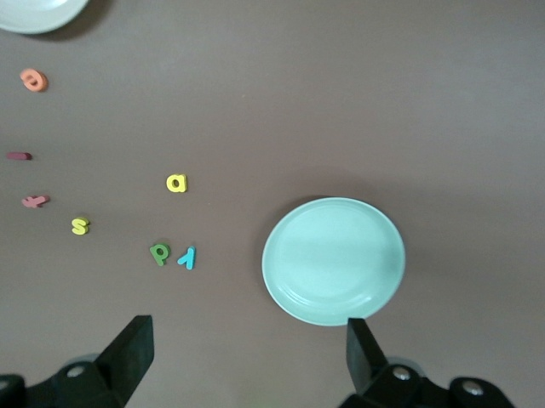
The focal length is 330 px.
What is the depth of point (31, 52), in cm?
41.4
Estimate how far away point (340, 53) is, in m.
0.406
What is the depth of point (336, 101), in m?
0.422
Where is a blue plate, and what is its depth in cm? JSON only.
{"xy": [334, 254], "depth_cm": 47.8}
